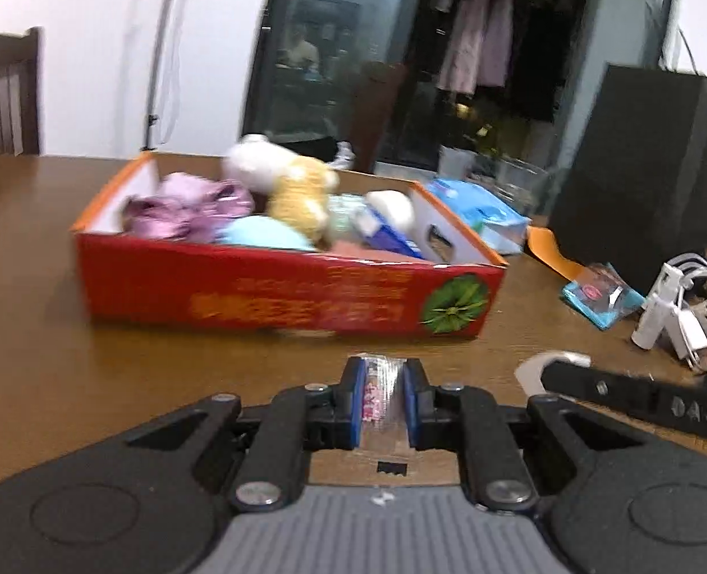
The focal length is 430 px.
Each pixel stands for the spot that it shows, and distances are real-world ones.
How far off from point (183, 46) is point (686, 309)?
189.4cm

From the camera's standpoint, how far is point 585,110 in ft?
6.662

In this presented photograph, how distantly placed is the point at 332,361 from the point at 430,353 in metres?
0.081

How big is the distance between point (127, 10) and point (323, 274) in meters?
1.824

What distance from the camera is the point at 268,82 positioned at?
69.30 inches

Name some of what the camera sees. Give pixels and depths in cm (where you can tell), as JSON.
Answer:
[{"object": "blue pouch", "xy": [599, 294], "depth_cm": 44.5}, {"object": "white spray bottle", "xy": [656, 309], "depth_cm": 37.7}, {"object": "purple cloth", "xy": [186, 211]}, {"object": "red box", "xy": [284, 291], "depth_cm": 29.2}, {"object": "pale blue ball", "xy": [263, 232], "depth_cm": 35.7}, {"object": "brown worktop", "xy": [15, 340]}]

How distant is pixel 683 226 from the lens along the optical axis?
1.433ft

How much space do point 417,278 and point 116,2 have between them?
1.736 m

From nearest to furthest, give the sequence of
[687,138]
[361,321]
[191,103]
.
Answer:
[361,321] < [687,138] < [191,103]

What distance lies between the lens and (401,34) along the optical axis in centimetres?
173.5

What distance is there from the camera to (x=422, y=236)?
18.60 inches

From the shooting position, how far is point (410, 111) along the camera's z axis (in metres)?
3.305

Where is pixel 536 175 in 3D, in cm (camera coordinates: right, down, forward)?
(29.2, -17.7, 62.7)

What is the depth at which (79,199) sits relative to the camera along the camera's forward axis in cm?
44.1

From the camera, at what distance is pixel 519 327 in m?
0.391

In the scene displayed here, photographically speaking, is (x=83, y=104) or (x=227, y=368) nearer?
(x=227, y=368)

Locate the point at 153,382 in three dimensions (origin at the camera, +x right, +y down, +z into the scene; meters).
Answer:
(-0.127, 0.061, 0.245)

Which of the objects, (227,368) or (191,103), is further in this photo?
(191,103)
